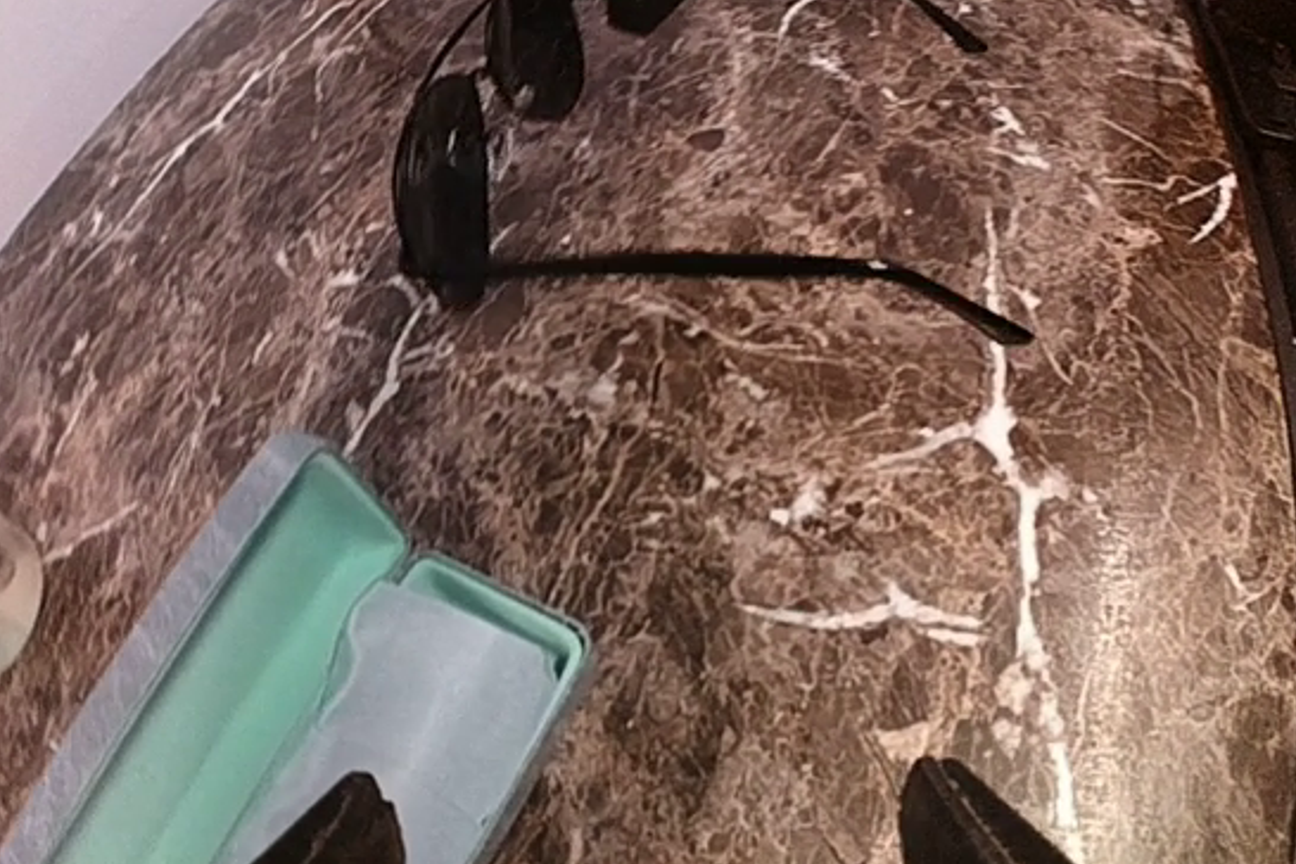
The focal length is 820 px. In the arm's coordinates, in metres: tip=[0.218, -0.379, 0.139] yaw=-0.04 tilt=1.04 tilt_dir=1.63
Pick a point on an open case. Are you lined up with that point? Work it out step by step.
Open case: pixel (200, 691)
Where the gripper would land if it went straight down: (734, 848)
Offset right in the picture ≈ -0.125 m
Offset up in the picture ≈ 0.029 m
Picture right, in the arm's axes = (cos(yaw), sin(yaw)) = (cos(-0.04), sin(-0.04)) = (0.999, -0.040)
Picture up, in the arm's axes = (-sin(yaw), cos(yaw)) = (0.040, 0.999)
Move = offset right × picture right + offset up × picture up = -0.125 × (0.999, -0.040) + 0.029 × (0.040, 0.999) = (-0.124, 0.034) m
Goal = tip + move = (0.218, -0.379) + (-0.124, 0.034) = (0.094, -0.345) m
Distance to move = √((-0.124)² + 0.034²) = 0.129 m
Lined up (within 0.02 m)? 0.129 ≥ 0.02, so no
